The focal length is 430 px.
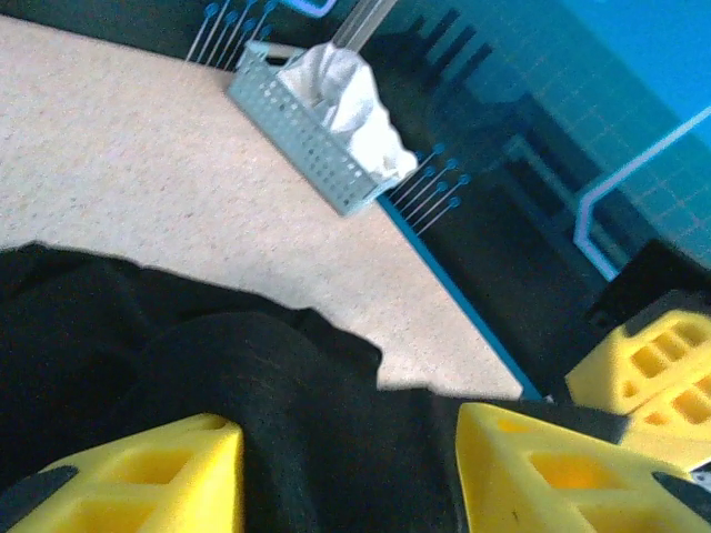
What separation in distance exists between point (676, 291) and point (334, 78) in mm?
640

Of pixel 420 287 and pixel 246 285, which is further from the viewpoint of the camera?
pixel 420 287

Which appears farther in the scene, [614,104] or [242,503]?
[614,104]

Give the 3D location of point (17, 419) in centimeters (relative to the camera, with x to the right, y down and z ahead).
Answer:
(-16.1, 7.3, 20.4)

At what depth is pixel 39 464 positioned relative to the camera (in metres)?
0.202

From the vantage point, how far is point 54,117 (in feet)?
1.366

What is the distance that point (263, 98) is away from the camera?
2.089 ft

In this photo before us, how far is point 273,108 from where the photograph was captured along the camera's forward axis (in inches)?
25.05

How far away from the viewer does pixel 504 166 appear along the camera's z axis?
718mm

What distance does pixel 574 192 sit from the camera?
0.669 metres

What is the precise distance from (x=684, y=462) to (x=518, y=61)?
675 millimetres

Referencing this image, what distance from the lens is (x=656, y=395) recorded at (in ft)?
0.488

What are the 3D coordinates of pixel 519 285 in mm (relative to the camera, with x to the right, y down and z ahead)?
(280, 34, 739)

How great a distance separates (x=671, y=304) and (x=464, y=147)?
2.030ft

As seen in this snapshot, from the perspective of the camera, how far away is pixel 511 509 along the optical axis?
0.064 meters

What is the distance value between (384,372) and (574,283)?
0.383 meters

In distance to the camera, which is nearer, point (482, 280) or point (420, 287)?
point (420, 287)
